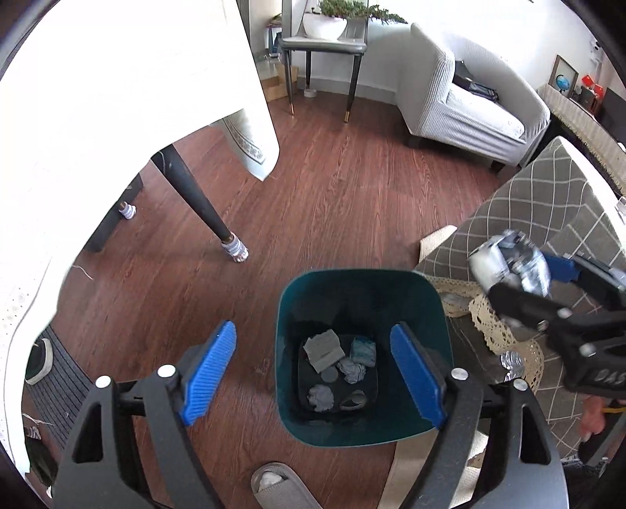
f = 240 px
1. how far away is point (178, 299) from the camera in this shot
57 cm.
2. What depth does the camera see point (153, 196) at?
78 cm.
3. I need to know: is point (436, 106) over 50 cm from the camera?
Yep.
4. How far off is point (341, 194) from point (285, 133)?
48 cm.
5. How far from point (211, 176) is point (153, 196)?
25 cm.
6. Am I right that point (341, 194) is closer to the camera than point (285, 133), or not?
Yep.
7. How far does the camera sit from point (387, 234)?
71 cm.
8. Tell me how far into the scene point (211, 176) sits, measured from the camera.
83 cm.
